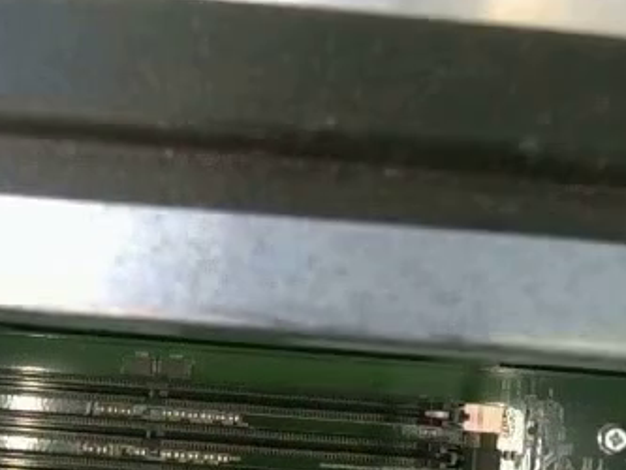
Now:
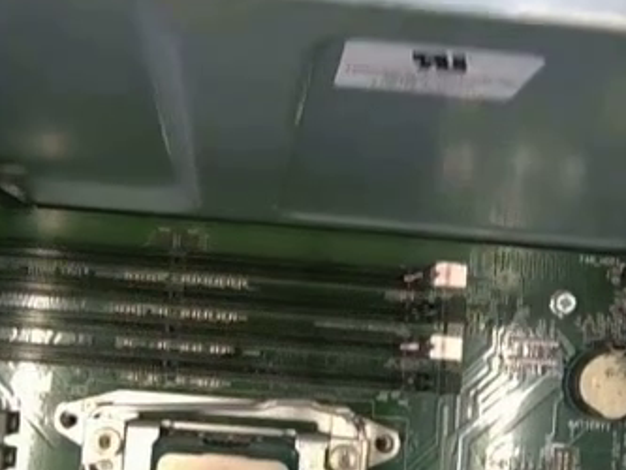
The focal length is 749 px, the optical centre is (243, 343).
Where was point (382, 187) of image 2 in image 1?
hidden
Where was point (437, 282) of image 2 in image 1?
[466, 426]
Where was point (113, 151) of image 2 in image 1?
hidden
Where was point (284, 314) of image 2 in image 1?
[284, 456]
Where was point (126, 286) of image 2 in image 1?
[97, 423]
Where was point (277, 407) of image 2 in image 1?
out of view
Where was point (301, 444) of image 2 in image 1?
out of view
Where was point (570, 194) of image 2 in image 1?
out of view
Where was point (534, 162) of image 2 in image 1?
hidden
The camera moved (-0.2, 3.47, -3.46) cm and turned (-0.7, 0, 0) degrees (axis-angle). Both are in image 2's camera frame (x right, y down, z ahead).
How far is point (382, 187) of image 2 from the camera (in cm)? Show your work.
In image 1: hidden, so can't triangulate
Depth ≈ 18.5 cm
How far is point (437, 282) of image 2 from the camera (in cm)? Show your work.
In image 1: (466, 426)
Lens distortion: small
Corrected for the turn = (466, 426) rotated by (0.7, 0, 0) degrees = (466, 417)
Disparity in y = 417 − 282 = 135 px
Pixels from centre = 417 − 343 = 74 px
Depth = (focal length × move down − pixels from centre × move ahead) ÷ disparity = (749 × 3.47 − 74 × (-3.46)) ÷ 135 = (2599.03 − (-256.04)) ÷ 135 = 2855.07 ÷ 135 = 21.1 cm
